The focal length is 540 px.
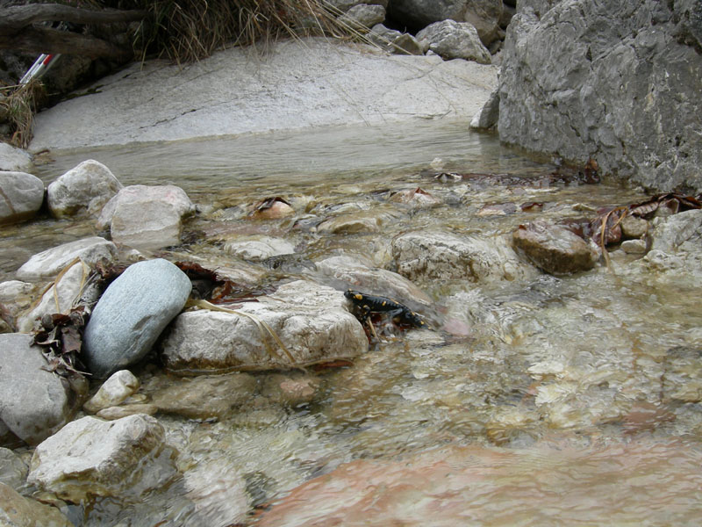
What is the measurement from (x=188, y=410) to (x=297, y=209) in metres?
2.02

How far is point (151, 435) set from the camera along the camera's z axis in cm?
143

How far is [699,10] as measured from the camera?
2.62 m

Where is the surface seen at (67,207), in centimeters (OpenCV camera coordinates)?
(-193, -38, 366)

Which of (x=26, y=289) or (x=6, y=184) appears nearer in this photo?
(x=26, y=289)

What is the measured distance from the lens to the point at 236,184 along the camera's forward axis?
171 inches

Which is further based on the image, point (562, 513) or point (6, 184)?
point (6, 184)

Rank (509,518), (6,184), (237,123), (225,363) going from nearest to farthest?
(509,518) < (225,363) < (6,184) < (237,123)

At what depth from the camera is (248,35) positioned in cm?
869

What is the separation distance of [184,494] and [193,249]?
1.79 meters

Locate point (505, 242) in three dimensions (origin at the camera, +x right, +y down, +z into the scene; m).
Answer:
(0.76, -0.10, 2.66)

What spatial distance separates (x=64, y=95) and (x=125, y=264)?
7262mm

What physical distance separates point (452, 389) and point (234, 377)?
2.33ft

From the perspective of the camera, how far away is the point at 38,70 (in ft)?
25.2

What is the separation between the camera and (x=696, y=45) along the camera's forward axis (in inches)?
105

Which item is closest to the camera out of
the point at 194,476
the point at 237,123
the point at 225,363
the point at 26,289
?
the point at 194,476

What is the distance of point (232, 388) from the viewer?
1731 mm

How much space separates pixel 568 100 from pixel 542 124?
46 centimetres

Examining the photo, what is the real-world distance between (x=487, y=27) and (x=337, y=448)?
11.0 meters

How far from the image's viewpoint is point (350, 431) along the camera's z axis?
1485 millimetres

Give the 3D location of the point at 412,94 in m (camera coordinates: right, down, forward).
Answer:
(0.89, -2.43, 7.77)

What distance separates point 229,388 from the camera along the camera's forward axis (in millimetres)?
1731

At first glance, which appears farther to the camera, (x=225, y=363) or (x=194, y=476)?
(x=225, y=363)
